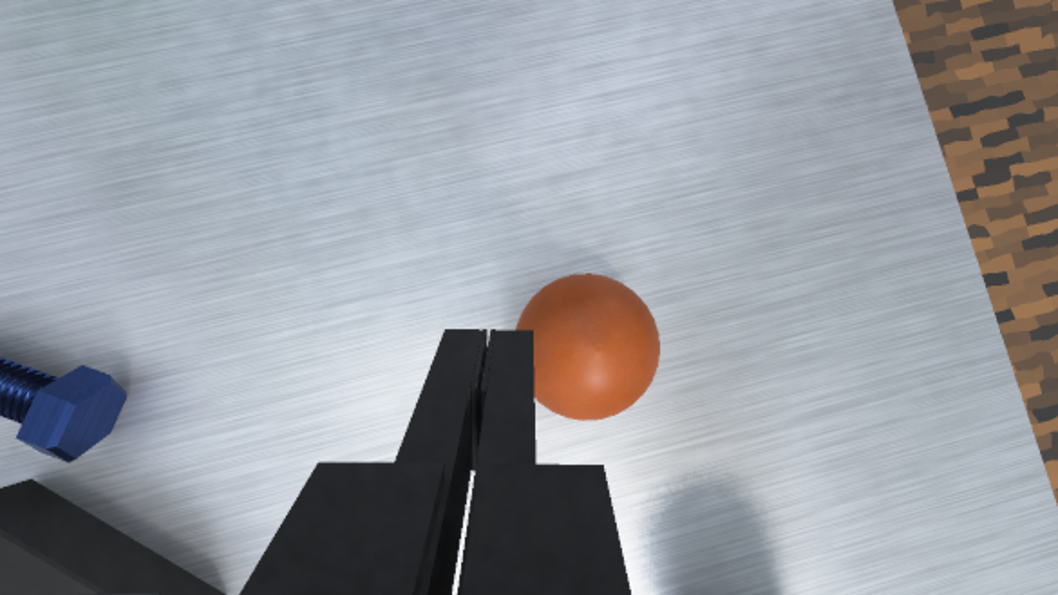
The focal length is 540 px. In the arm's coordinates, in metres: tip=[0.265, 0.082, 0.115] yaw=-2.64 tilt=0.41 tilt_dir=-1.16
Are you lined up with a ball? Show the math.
Ball: at (590, 346)
Where the gripper would land: (494, 353)
Error right in the picture ≈ 0.033 m
Error up in the picture ≈ 0.005 m
Picture right, in the arm's axes = (cos(yaw), sin(yaw)) = (cos(-2.64), sin(-2.64)) = (-0.877, -0.481)
Picture up, in the arm's axes = (-sin(yaw), cos(yaw)) = (0.481, -0.877)
Move = error right * picture right + error up * picture up = 0.033 * (-0.877, -0.481) + 0.005 * (0.481, -0.877) = (-0.027, -0.020) m
Target = tip + move = (0.265, 0.082) + (-0.027, -0.020) = (0.238, 0.062) m
Distance to move = sqrt((-0.027)^2 + (-0.020)^2) = 0.034 m
Lined up (within 0.02 m)? 0.034 >= 0.02, so no
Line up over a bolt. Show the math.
Bolt: at (51, 411)
Where the gripper would land: (494, 353)
Error right in the picture ≈ -0.160 m
Error up in the picture ≈ -0.021 m
Picture right, in the arm's axes = (cos(yaw), sin(yaw)) = (cos(-2.64), sin(-2.64)) = (-0.877, -0.481)
Picture up, in the arm's axes = (-sin(yaw), cos(yaw)) = (0.481, -0.877)
Move = error right * picture right + error up * picture up = -0.160 * (-0.877, -0.481) + (-0.021) * (0.481, -0.877) = (0.130, 0.095) m
Target = tip + move = (0.265, 0.082) + (0.130, 0.095) = (0.395, 0.177) m
Distance to move = sqrt(0.130^2 + 0.095^2) = 0.161 m
Lined up before moving (within 0.02 m)? 0.161 >= 0.02, so no
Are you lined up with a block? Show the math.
Block: at (44, 559)
Where the gripper would land: (494, 353)
Error right in the picture ≈ -0.156 m
Error up in the picture ≈ -0.072 m
Picture right, in the arm's axes = (cos(yaw), sin(yaw)) = (cos(-2.64), sin(-2.64)) = (-0.877, -0.481)
Picture up, in the arm's axes = (-sin(yaw), cos(yaw)) = (0.481, -0.877)
Move = error right * picture right + error up * picture up = -0.156 * (-0.877, -0.481) + (-0.072) * (0.481, -0.877) = (0.102, 0.138) m
Target = tip + move = (0.265, 0.082) + (0.102, 0.138) = (0.367, 0.220) m
Distance to move = sqrt(0.102^2 + 0.138^2) = 0.172 m
Lined up (within 0.02 m)? 0.172 >= 0.02, so no
